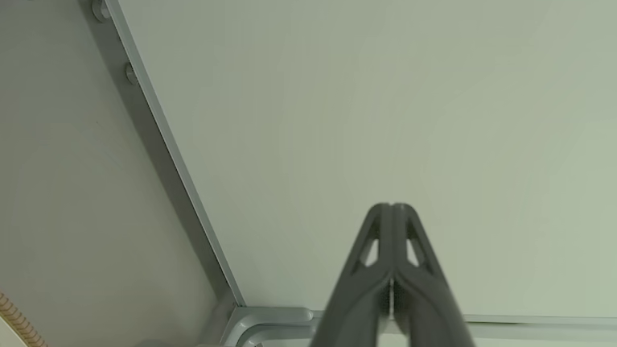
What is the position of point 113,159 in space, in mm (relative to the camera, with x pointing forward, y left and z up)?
(697, 310, 22)

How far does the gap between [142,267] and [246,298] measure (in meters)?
0.250

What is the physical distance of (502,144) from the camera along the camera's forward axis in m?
0.567

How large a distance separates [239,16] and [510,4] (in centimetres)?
36.0

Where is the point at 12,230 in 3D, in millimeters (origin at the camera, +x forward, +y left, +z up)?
(539, 362, -71)

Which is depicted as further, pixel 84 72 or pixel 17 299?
pixel 84 72

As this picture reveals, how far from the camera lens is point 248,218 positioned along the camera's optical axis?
77.4 cm

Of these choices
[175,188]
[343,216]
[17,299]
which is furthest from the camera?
[175,188]

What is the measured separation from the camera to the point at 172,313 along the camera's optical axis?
81.6cm

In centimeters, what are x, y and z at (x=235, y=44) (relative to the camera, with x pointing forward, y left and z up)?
(59.5, 10.0, 18.3)

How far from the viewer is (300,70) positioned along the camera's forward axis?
0.591 metres

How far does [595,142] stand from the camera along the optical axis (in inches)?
20.58

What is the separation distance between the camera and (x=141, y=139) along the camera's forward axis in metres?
0.762

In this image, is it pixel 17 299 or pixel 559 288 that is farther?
pixel 559 288

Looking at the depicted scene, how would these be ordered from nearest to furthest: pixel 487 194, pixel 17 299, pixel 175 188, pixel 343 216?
pixel 17 299
pixel 487 194
pixel 343 216
pixel 175 188

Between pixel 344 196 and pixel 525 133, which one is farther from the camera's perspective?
pixel 344 196

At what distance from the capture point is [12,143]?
21.50 inches

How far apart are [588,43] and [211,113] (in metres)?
0.557

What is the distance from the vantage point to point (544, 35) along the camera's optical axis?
472 mm

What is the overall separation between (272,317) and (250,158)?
1.410ft

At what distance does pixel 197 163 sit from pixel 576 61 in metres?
0.615

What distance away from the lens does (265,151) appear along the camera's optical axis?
0.683 m

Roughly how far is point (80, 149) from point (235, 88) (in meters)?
0.243
